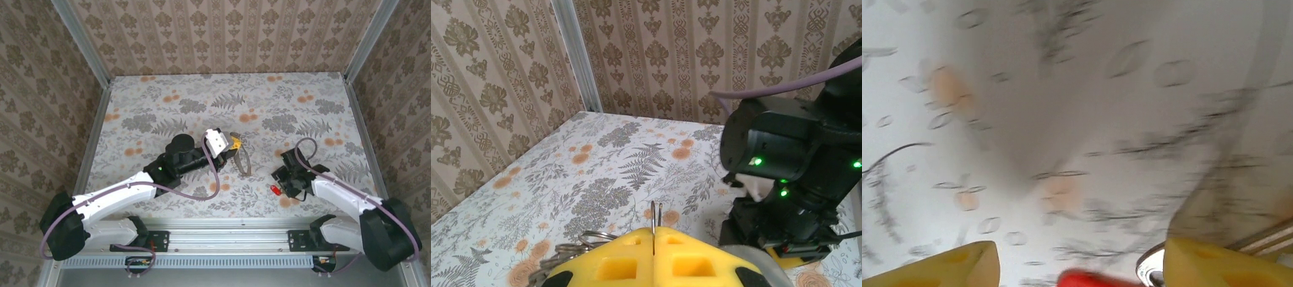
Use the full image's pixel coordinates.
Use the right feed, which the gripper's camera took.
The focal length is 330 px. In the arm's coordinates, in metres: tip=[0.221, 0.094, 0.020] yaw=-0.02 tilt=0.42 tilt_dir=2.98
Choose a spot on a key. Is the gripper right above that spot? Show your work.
Key: pixel (1284, 236)
Where the gripper would land: (1094, 232)
Offset right in the image ≈ 0.050 m
Offset up in the image ≈ 0.013 m
Image right, in the arm's axes = (cos(yaw), sin(yaw)) = (cos(-0.02), sin(-0.02)) = (1.000, -0.020)
Image up, in the arm's axes = (-sin(yaw), cos(yaw)) = (0.020, 1.000)
Move = offset right × image right + offset up × image up = 0.050 × (1.000, -0.020) + 0.013 × (0.020, 1.000) = (0.050, 0.012) m
New position = tip + move = (0.221, 0.094) + (0.050, 0.012) = (0.271, 0.106) m
Length of the move = √(0.050² + 0.012²) = 0.051 m
Lined up (within 0.02 m)? 0.051 ≥ 0.02, so no
